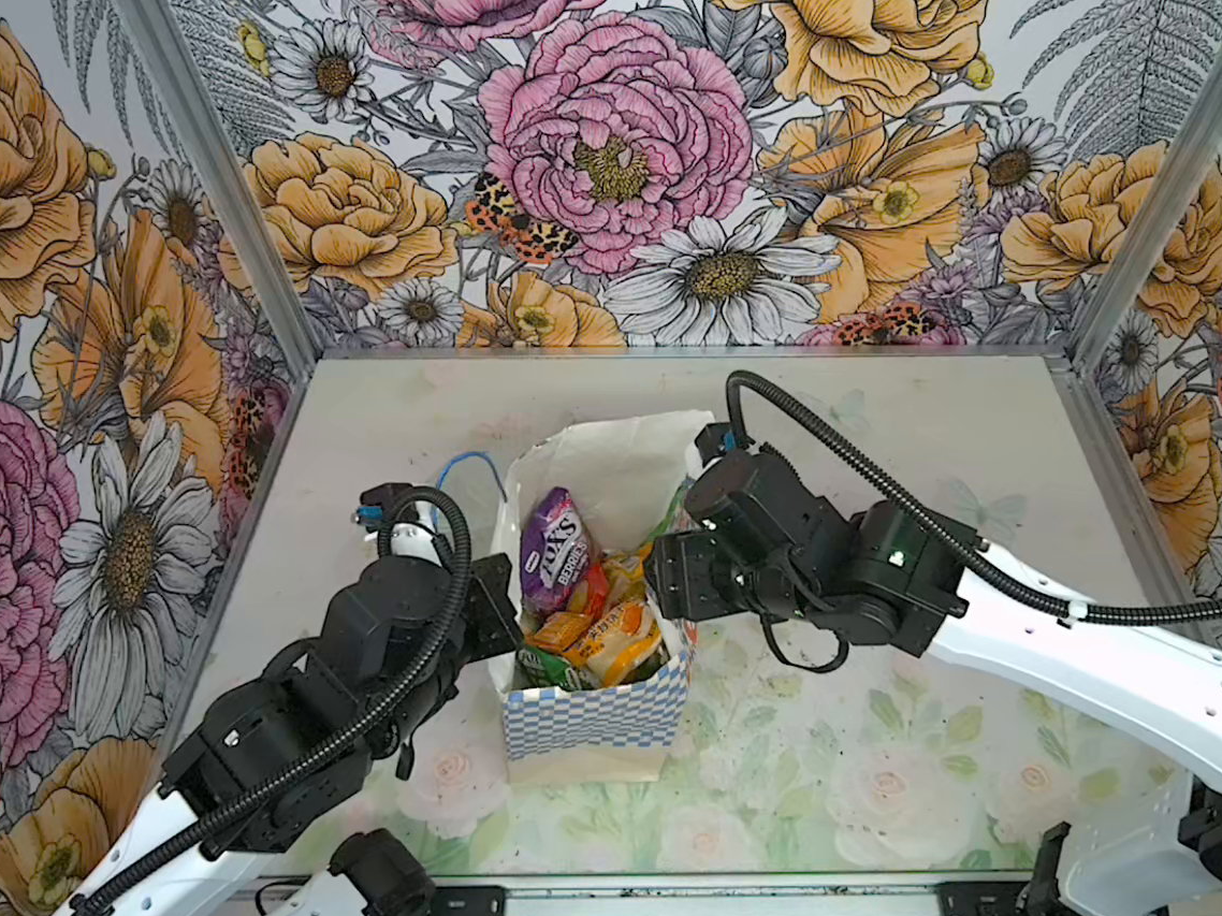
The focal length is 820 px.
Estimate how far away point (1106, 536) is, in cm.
104.7
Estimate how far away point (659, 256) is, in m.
1.14
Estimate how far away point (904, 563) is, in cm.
47.4
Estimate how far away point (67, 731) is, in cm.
76.5
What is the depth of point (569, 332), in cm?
124.8
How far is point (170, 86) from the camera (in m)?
0.90
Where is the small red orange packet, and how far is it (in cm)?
(597, 590), 83.2 cm
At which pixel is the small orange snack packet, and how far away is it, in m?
(559, 634), 0.805 m
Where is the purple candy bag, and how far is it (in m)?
(556, 554), 0.881 m
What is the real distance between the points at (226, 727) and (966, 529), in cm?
43.9
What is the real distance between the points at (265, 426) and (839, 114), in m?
0.88
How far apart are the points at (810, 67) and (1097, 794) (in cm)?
84.7
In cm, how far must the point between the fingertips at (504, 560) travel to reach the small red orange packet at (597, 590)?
16.8
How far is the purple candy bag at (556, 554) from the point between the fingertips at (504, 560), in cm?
19.6
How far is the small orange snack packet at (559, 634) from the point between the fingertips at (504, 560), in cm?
15.3
